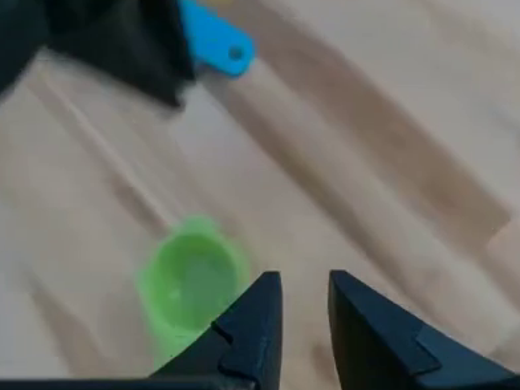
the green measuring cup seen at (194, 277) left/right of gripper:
left
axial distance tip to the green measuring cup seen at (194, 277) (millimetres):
171
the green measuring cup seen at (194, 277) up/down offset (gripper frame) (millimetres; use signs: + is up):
-92
